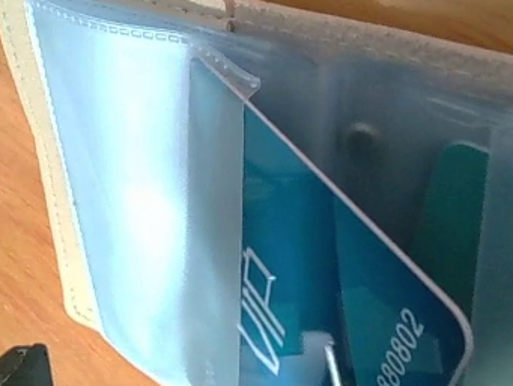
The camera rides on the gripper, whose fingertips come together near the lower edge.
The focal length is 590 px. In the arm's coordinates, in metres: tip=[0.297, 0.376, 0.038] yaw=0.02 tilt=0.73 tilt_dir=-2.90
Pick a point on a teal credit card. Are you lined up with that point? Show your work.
Teal credit card: pixel (355, 347)
Spot straight below the gripper: (223, 347)
Error right in the image ≈ 0.023 m
Error up in the image ≈ 0.024 m
Image right, in the arm's axes = (cos(yaw), sin(yaw)) = (cos(0.02), sin(0.02)) = (1.000, 0.020)
Image up, in the arm's axes = (-sin(yaw), cos(yaw)) = (-0.020, 1.000)
Move = error right · image right + error up · image up = 0.023 · (1.000, 0.020) + 0.024 · (-0.020, 1.000) = (0.023, 0.024) m
Target = tip + move = (0.297, 0.376) + (0.023, 0.024) = (0.320, 0.400) m
Length of the move = √(0.023² + 0.024²) = 0.033 m
Lined up (within 0.02 m)? 0.033 ≥ 0.02, so no
